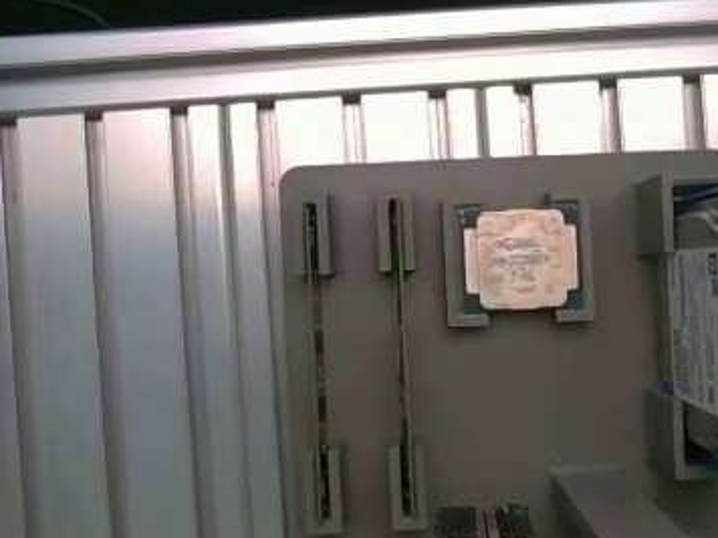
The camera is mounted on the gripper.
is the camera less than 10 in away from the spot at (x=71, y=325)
No.
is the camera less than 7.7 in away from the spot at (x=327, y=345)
No.
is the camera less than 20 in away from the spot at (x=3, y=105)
Yes.
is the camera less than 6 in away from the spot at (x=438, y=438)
No.
